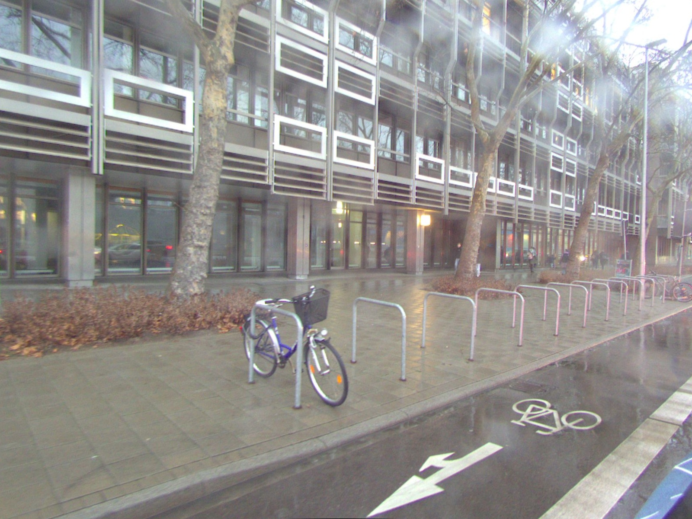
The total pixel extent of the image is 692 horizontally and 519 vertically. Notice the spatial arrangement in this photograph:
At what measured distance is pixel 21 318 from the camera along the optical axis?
6504mm

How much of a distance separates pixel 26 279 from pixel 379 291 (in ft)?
33.8

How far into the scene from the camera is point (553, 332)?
8.09 meters

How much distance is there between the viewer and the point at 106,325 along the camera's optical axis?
598cm

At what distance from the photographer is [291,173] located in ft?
51.3

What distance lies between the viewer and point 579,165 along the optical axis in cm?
3252

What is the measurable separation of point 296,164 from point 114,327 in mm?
10613

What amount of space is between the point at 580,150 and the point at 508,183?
1311 centimetres

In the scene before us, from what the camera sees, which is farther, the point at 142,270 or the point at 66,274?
the point at 142,270

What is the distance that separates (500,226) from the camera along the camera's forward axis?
26.4 meters

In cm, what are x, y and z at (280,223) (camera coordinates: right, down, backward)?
(-348, -185, -2294)

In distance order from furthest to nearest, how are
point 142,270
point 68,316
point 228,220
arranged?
point 228,220, point 142,270, point 68,316

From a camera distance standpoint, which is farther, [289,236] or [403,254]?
[403,254]

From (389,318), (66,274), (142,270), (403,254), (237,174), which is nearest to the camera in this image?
(389,318)

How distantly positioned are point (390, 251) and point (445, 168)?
8673 mm

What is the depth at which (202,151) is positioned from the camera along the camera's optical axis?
810cm

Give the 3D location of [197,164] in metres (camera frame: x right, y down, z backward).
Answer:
(-2.82, -1.72, -8.10)

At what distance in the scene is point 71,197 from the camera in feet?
37.1

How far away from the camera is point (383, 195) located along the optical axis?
19.0 metres

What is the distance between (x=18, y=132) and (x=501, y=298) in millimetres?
13240

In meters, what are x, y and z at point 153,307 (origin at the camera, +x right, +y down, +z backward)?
(-3.27, 0.79, -7.29)

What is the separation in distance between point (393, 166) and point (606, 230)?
31.3 meters

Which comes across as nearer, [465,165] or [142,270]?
[142,270]
